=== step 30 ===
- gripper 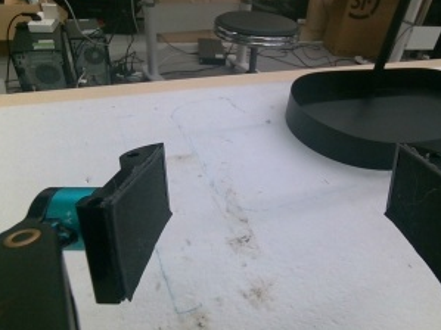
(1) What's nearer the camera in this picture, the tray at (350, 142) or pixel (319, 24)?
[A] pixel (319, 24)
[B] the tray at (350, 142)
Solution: [B]
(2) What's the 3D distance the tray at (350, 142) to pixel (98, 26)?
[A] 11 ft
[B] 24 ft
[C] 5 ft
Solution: [C]
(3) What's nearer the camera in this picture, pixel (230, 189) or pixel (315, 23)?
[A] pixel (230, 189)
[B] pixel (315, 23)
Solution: [A]
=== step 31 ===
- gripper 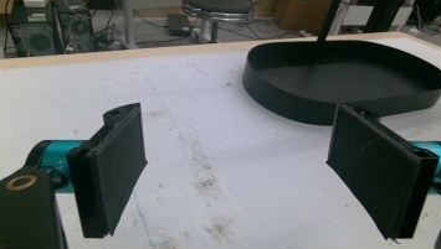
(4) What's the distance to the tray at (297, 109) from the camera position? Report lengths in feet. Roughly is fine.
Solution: 1 ft
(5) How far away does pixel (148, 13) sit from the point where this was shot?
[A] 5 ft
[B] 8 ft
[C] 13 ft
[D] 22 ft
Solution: [B]
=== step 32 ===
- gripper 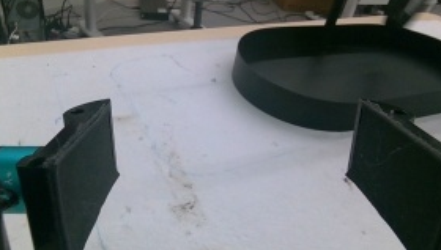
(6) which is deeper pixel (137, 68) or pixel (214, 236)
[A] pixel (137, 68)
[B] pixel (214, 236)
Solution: [A]
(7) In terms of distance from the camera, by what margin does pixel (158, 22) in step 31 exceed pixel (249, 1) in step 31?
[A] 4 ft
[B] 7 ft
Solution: [A]
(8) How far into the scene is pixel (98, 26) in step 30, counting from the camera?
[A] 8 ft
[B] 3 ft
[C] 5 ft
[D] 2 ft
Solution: [C]
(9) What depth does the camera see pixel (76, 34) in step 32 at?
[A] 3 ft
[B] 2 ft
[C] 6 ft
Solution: [C]
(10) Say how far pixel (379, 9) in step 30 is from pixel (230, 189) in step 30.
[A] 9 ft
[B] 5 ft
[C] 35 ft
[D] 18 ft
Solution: [A]
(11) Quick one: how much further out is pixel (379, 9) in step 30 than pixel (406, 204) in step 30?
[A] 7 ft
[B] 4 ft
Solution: [A]
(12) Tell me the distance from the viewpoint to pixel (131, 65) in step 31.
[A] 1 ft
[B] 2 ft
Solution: [A]
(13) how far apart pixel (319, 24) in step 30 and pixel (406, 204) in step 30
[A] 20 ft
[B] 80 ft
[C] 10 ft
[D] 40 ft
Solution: [C]
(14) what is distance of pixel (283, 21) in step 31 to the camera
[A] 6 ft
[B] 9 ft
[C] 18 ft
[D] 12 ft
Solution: [B]
